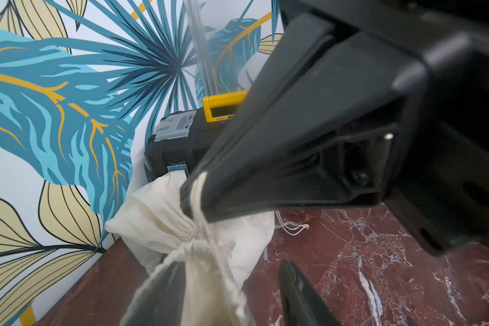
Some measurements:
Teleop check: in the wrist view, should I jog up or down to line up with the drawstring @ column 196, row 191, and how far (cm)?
up by 4.0
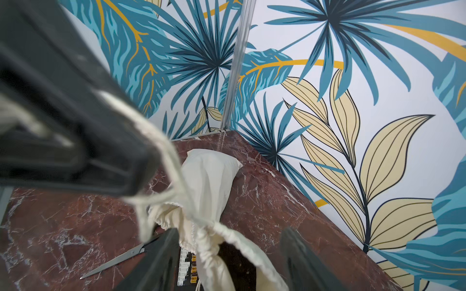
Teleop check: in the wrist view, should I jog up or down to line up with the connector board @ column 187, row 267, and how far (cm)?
down by 25.4
